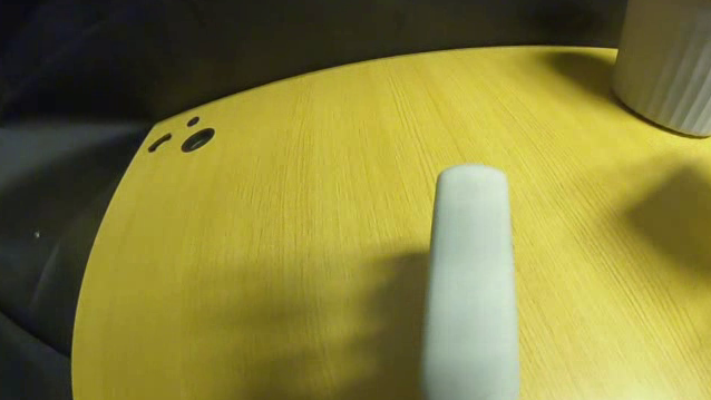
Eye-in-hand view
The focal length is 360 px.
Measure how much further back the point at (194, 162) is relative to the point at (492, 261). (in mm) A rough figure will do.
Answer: 265 mm
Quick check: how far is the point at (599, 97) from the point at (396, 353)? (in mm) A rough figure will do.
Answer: 393 mm
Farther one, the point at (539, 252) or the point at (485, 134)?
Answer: the point at (485, 134)
